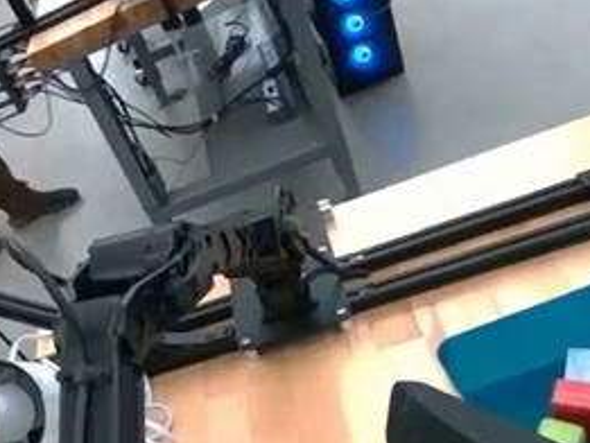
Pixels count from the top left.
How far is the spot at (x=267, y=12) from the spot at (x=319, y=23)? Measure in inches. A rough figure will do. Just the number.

7

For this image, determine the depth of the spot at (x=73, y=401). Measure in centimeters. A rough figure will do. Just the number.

40

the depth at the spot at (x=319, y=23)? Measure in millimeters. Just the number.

2671

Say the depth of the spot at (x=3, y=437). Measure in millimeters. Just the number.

646

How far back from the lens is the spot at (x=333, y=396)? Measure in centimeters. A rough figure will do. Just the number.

75

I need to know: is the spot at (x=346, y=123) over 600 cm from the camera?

No

